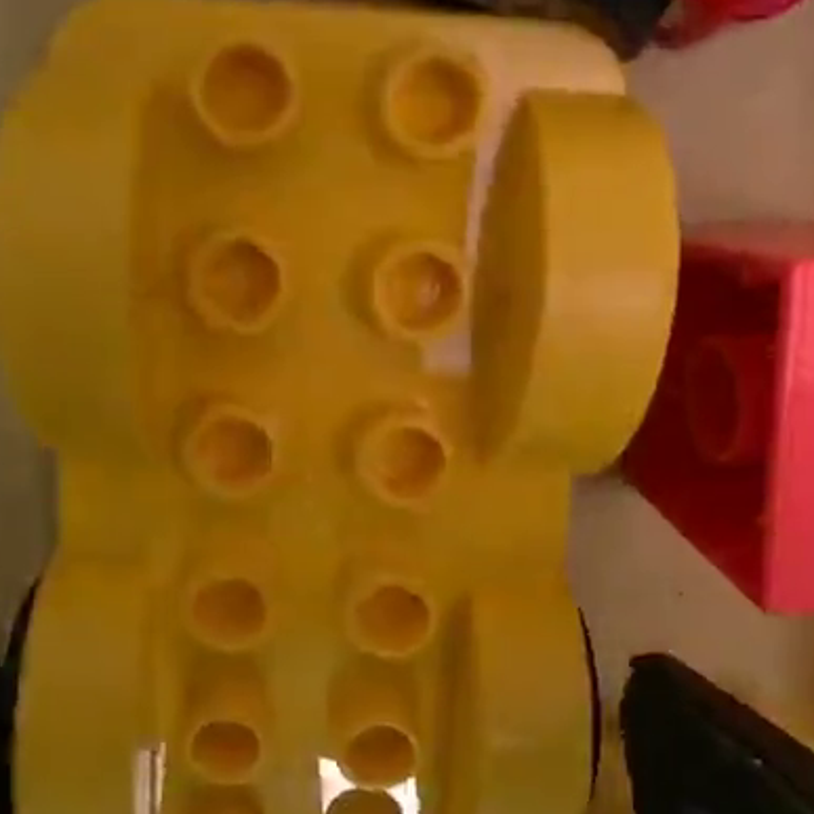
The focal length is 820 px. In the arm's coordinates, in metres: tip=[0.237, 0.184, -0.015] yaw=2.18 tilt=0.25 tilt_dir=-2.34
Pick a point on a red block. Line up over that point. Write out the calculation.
Red block: pixel (804, 444)
Going straight down, the gripper lands at: (325, 703)
Gap right in the picture ≈ 0.042 m
Gap up in the picture ≈ 0.035 m
Picture right, in the arm's axes = (cos(yaw), sin(yaw)) = (cos(2.18), sin(2.18)) = (-0.572, 0.820)
Picture up, in the arm's axes = (-sin(yaw), cos(yaw)) = (-0.820, -0.572)
Move = gap right * picture right + gap up * picture up = 0.042 * (-0.572, 0.820) + 0.035 * (-0.820, -0.572) = (-0.053, 0.014) m
New position = tip + move = (0.237, 0.184) + (-0.053, 0.014) = (0.184, 0.198) m
Distance to move = sqrt((-0.053)^2 + 0.014^2) = 0.055 m
Already lined up (within 0.02 m)? 0.055 >= 0.02, so no
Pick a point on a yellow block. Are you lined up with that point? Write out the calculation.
Yellow block: pixel (318, 343)
Going straight down, the gripper lands at: (325, 703)
Gap right in the picture ≈ 0.000 m
Gap up in the picture ≈ 0.043 m
Picture right, in the arm's axes = (cos(yaw), sin(yaw)) = (cos(2.18), sin(2.18)) = (-0.572, 0.820)
Picture up, in the arm's axes = (-sin(yaw), cos(yaw)) = (-0.820, -0.572)
Move = gap right * picture right + gap up * picture up = 0.000 * (-0.572, 0.820) + 0.043 * (-0.820, -0.572) = (-0.035, -0.025) m
New position = tip + move = (0.237, 0.184) + (-0.035, -0.025) = (0.202, 0.159) m
Distance to move = sqrt((-0.035)^2 + (-0.025)^2) = 0.043 m
Lined up (within 0.02 m)? 0.043 >= 0.02, so no
